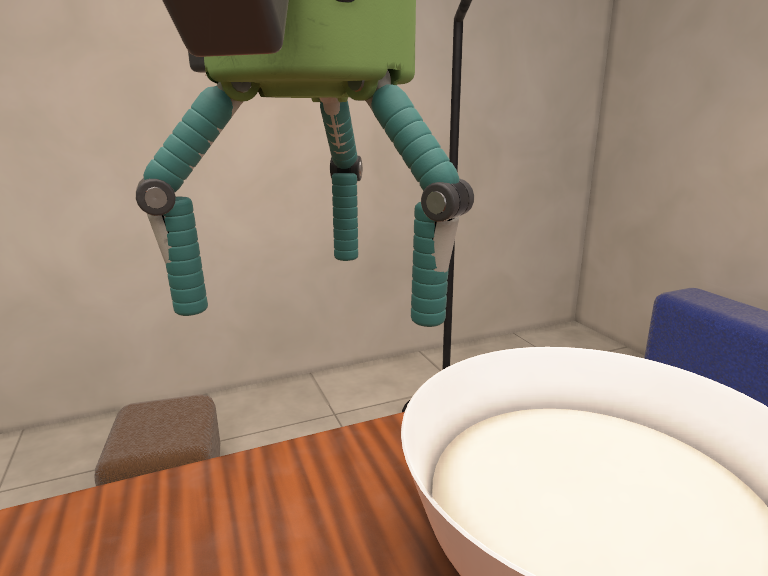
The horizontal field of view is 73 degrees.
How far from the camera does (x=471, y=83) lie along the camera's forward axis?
95.33 inches

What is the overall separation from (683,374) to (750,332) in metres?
1.479

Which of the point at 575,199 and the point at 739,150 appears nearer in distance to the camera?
the point at 739,150

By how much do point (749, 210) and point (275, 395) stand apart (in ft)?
7.062

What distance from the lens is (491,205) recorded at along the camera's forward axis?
2667 mm

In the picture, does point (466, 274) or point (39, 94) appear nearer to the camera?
point (39, 94)

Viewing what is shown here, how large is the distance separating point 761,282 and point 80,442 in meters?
2.796

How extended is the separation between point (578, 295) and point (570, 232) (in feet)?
1.334

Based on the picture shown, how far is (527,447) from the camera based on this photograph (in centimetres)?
63.1

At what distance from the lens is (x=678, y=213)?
240.9 cm

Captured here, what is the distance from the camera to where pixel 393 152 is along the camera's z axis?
2.374 meters

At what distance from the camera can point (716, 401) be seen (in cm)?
65.8

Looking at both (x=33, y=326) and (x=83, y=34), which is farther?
(x=33, y=326)

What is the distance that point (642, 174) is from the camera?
2.562m

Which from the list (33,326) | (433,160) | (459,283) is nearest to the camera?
(433,160)

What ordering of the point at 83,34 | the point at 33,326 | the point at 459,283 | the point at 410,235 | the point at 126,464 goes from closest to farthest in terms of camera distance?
the point at 126,464, the point at 83,34, the point at 33,326, the point at 410,235, the point at 459,283

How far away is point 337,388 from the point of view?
7.891ft

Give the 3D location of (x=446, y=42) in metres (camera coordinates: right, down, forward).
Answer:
(0.279, -1.097, 2.316)

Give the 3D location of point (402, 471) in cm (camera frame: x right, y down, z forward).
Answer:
(2.6, 26.0, 73.3)

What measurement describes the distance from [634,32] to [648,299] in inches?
51.31

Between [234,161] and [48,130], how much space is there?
0.646 m

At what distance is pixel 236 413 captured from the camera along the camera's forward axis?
2214 mm

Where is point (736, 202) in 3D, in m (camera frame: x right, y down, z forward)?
(1.467, -0.356, 2.156)
